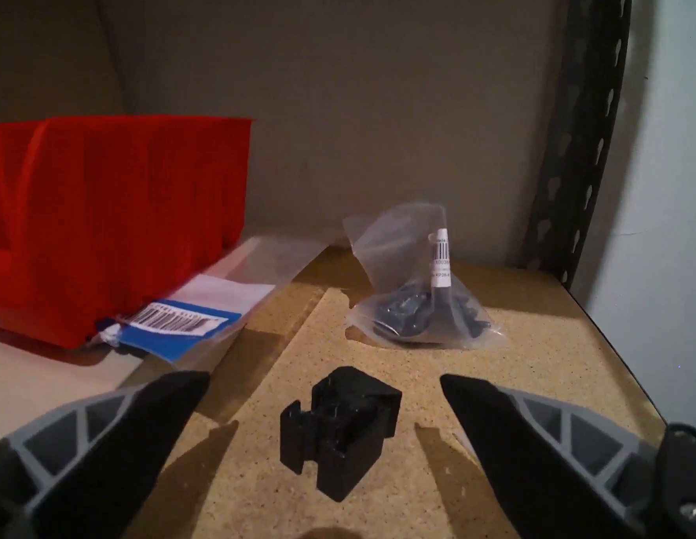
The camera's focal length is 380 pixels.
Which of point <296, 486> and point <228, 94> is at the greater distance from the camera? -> point <228, 94>
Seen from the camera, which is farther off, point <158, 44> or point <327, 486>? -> point <158, 44>
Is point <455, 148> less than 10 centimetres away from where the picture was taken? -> no
